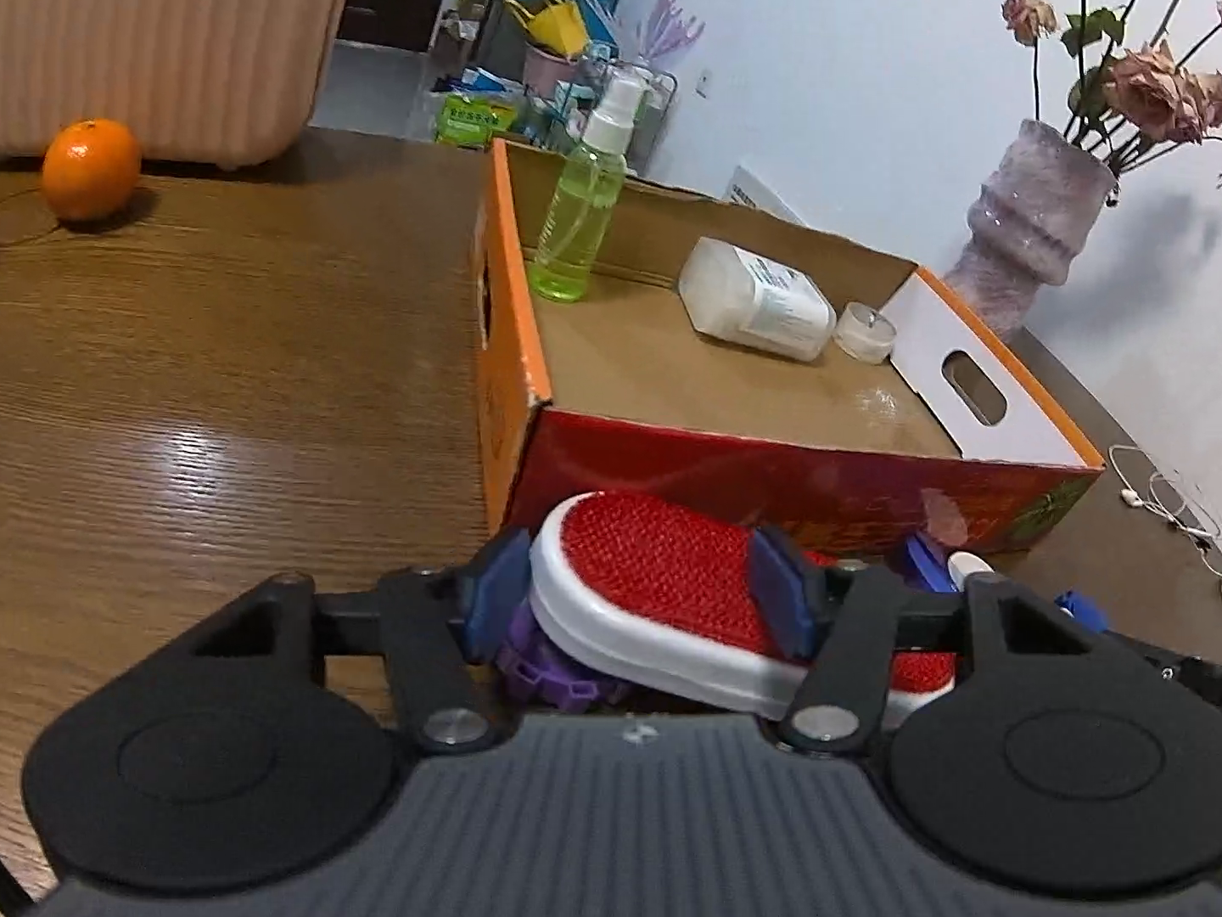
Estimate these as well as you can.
Prompt: To carry the green spray bottle located at x=582, y=200 over to the tape roll, should the arm head toward the right side of the frame?
Response: Yes.

Prompt: Would the tape roll mostly fit inside a crop of the image's left half?
Response: No.

